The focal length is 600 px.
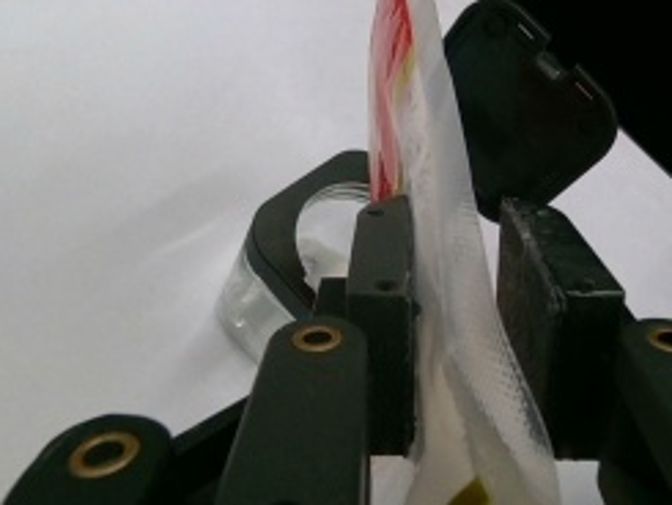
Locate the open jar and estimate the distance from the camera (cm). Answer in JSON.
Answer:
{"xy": [275, 273], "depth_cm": 21.5}

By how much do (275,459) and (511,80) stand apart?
0.184 m

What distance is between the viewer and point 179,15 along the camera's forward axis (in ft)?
1.167

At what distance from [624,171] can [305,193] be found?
301 mm

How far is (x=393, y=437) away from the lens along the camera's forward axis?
0.084m

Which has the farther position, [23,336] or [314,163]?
[314,163]

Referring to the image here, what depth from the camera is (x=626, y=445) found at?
7.2 centimetres

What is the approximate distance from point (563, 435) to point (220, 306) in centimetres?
21.3

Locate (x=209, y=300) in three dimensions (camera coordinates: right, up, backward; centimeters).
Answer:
(-5.9, -2.2, -28.9)

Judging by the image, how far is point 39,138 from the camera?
0.974 ft

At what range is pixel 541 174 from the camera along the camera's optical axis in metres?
0.216

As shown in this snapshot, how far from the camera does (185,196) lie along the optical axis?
1.010 ft

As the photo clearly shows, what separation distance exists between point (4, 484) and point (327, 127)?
23.3 centimetres

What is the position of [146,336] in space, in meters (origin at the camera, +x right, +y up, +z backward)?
(-0.083, -0.037, -0.274)

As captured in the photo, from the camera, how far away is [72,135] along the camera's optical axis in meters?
0.303

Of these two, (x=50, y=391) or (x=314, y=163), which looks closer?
(x=50, y=391)

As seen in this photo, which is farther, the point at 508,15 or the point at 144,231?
the point at 144,231

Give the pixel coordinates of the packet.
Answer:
(434, 185)

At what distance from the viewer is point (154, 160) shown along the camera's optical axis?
31.1 centimetres
